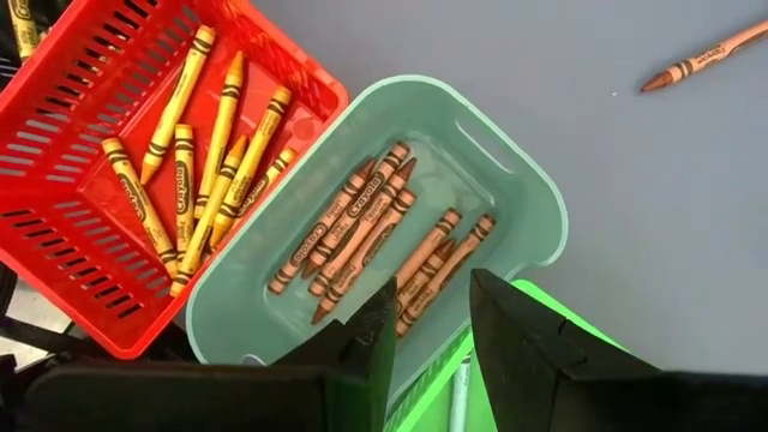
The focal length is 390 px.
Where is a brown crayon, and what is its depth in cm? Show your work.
Position in the image: (355, 181)
Edge pixels: (272, 291), (373, 159)
Span in pixels = √((373 - 272)² + (291 - 159)²) = 166 px
Actual span ≈ 8.9 cm
Distance = focal length × actual span / span in pixels = 390 × 8.9 / 166 = 20.9 cm
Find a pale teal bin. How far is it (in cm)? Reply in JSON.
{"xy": [475, 175], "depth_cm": 20.7}
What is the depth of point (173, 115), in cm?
20.4
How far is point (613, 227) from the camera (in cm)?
21.3
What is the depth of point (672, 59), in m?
0.21
